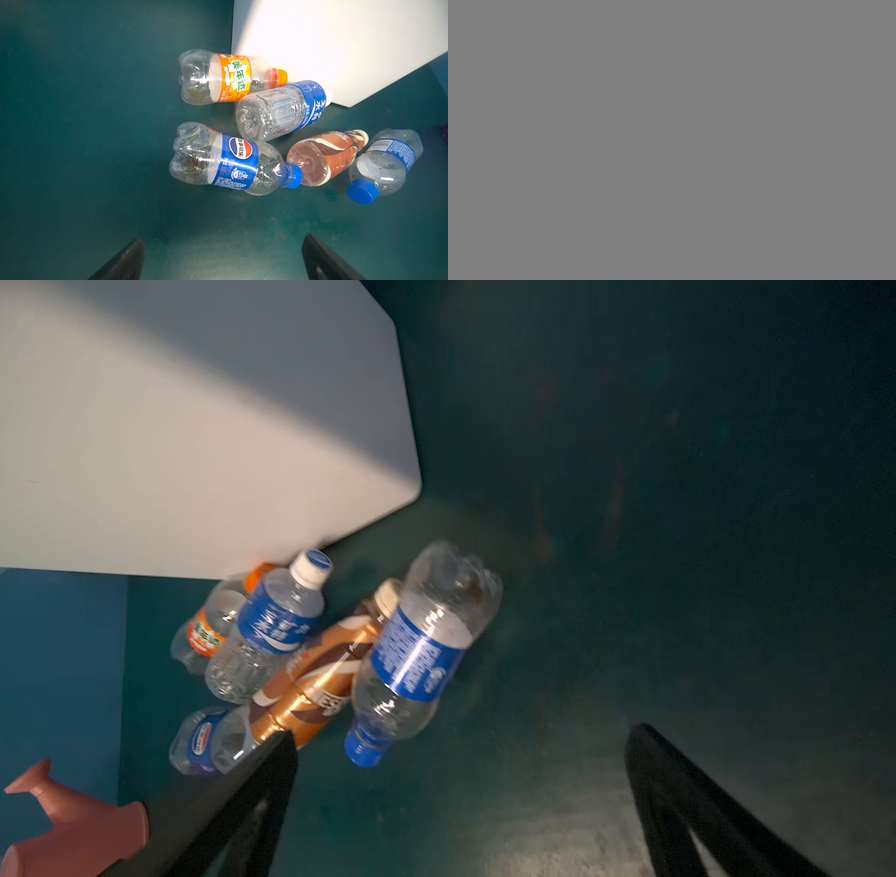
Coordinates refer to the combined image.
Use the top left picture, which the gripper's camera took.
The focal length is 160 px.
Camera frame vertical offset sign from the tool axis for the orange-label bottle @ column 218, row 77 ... Up
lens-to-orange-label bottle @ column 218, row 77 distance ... 18.3 cm
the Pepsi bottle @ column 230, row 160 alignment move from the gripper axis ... 1.0 cm to the right, 1.0 cm up
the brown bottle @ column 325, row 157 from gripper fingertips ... 15.5 cm
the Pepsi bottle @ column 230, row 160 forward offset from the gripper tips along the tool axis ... 7.1 cm
